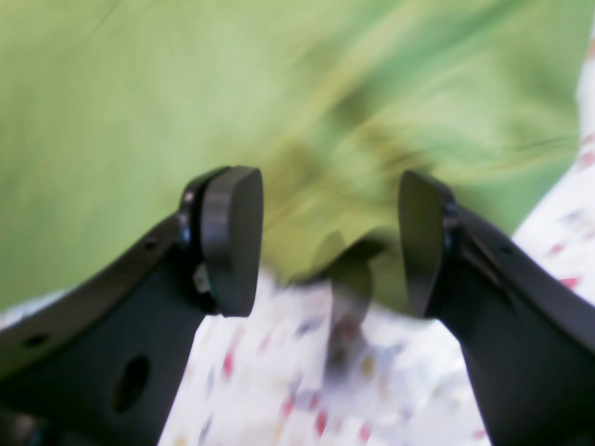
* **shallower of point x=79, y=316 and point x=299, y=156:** point x=79, y=316
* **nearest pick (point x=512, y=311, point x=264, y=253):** point x=512, y=311
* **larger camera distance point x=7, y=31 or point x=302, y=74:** point x=7, y=31
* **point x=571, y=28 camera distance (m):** 0.168
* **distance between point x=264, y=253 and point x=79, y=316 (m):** 0.162
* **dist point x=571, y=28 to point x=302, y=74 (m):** 0.151
